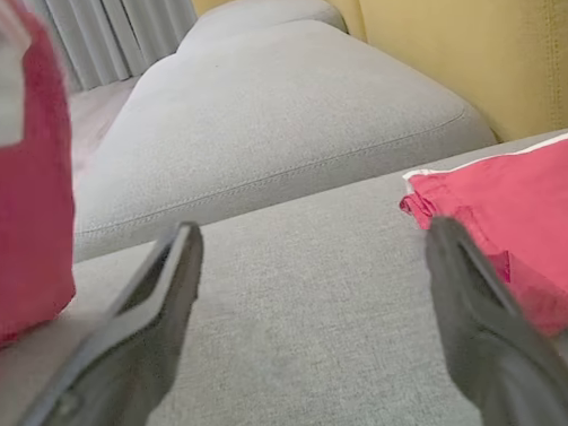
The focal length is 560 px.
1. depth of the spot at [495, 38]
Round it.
0.63 metres
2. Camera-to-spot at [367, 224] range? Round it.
0.39 metres
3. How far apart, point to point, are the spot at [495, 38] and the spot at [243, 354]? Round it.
0.52 metres
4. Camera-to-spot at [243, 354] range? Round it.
0.29 metres
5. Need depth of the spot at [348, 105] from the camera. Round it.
0.71 metres
